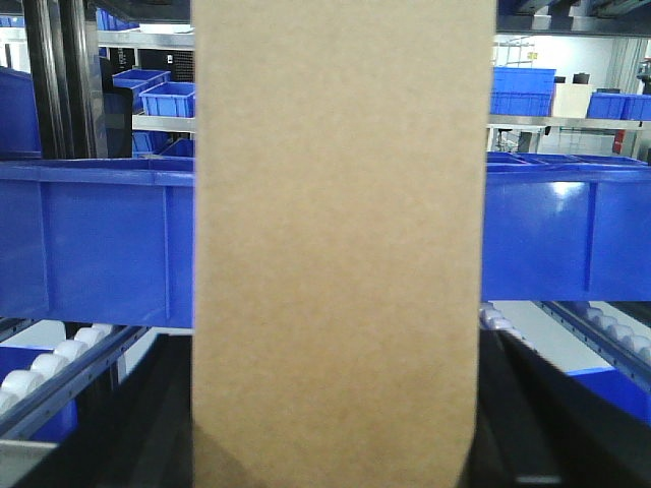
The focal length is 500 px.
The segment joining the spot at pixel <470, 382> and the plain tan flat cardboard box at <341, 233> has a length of 3.4 centimeters.
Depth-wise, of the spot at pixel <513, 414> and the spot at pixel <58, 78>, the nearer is the spot at pixel <513, 414>.
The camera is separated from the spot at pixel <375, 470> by 8.8 centimeters.
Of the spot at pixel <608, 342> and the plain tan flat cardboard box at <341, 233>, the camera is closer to the plain tan flat cardboard box at <341, 233>.
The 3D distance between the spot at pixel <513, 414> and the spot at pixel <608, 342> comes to 72.5 centimeters.
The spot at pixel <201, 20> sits 8.2 centimeters from the camera.
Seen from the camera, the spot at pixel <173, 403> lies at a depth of 8.4 centimeters.
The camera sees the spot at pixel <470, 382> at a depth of 8.6 centimeters.
